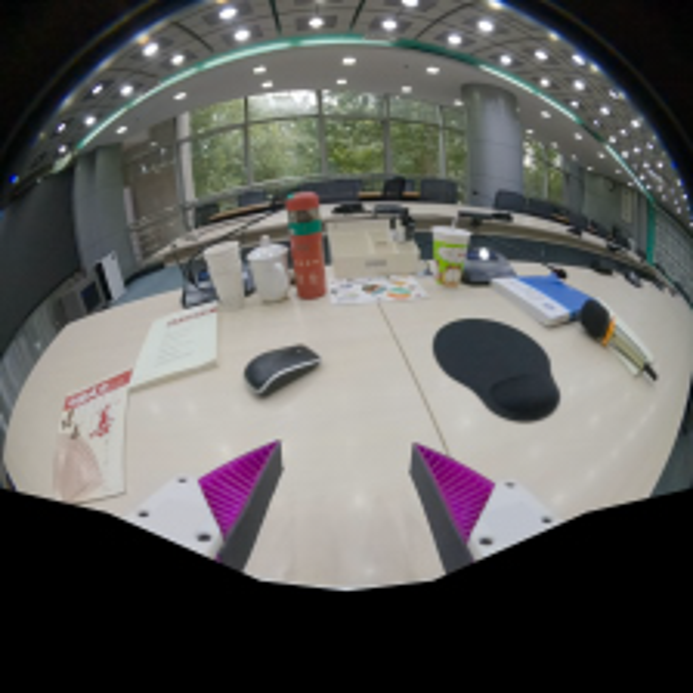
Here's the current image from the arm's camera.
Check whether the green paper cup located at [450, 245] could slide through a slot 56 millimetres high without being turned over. No
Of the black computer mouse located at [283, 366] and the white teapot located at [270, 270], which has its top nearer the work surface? The black computer mouse
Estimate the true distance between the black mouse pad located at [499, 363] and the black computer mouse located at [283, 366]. Around 314 millimetres
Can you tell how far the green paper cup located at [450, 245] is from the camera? Around 519 millimetres
